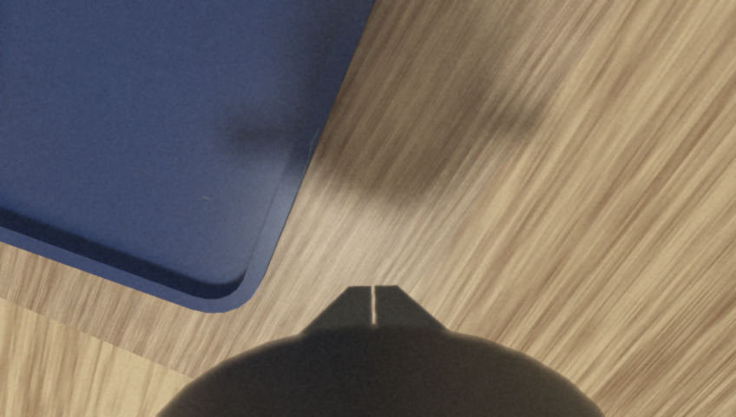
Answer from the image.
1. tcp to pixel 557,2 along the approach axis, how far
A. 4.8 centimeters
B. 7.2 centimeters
A.
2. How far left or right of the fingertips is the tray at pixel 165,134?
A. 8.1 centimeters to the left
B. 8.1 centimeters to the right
A.
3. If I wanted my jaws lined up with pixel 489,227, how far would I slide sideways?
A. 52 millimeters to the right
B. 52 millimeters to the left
A.
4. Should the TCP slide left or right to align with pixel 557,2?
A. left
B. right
B.
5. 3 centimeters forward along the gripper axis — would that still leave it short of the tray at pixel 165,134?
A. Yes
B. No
A.
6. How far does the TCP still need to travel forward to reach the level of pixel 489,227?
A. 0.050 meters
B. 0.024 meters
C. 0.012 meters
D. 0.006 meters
A.
